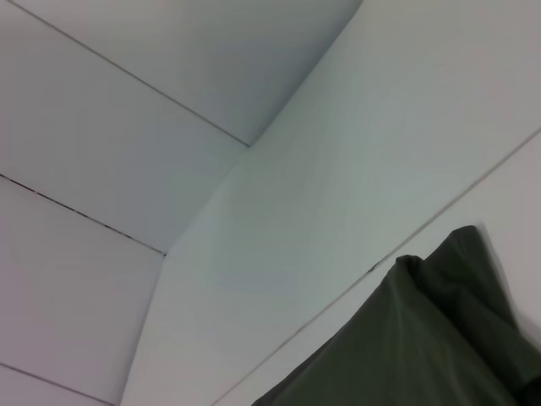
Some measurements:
point <102, 326> camera range (centimeters) = 105
the shirt at <422, 347> vs point <394, 98> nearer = shirt at <422, 347>
d(the shirt at <422, 347>, point <407, 225>) (centimeters) = 13
point <86, 116> range from camera (centimeters) = 98
depth of point <30, 22> (centimeters) = 86
lens-to-point <429, 66> distance (centimeters) = 56
depth reading for point <407, 225> (centimeters) = 45
point <67, 173> camera distance (centimeters) = 107
